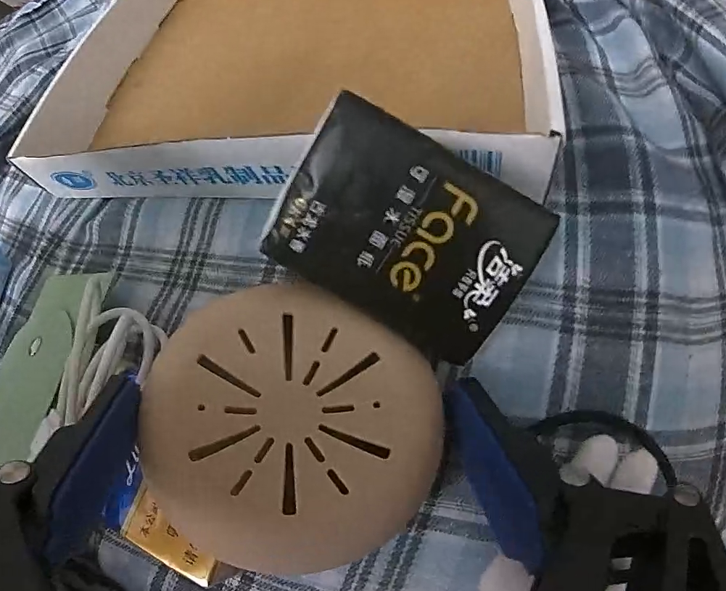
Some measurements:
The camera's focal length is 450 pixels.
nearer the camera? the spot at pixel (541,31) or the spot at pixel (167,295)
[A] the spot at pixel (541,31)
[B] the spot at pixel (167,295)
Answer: A
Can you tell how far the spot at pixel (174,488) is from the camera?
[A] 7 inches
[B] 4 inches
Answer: B
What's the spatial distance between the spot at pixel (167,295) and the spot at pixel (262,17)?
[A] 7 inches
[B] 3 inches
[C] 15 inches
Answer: A
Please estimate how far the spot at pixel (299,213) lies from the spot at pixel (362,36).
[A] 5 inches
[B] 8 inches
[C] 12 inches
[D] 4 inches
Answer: A
